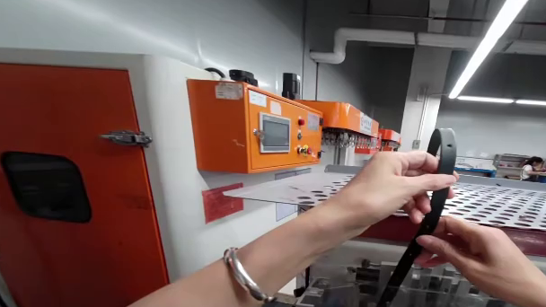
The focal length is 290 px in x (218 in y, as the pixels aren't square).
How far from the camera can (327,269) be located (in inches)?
13.67

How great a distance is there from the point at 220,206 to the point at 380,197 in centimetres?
94.3

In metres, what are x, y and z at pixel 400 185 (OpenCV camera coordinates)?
(0.091, 0.027, 0.200)

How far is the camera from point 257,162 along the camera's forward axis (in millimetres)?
943

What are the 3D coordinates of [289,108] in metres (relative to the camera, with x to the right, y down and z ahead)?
(0.070, -0.202, 1.146)

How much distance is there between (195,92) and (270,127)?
0.21 m

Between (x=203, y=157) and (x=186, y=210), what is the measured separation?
0.731 ft

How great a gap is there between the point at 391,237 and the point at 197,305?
23.9cm

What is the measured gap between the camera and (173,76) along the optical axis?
958 millimetres

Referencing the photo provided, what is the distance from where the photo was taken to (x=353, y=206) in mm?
192

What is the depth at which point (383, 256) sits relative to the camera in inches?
12.44

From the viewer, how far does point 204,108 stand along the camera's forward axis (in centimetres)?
94.6

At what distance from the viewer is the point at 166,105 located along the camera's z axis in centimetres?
96.2

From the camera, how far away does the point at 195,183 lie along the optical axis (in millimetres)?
993

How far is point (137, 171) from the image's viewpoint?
3.262ft

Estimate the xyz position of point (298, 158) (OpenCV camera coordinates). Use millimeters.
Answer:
(99, 25, 1224)
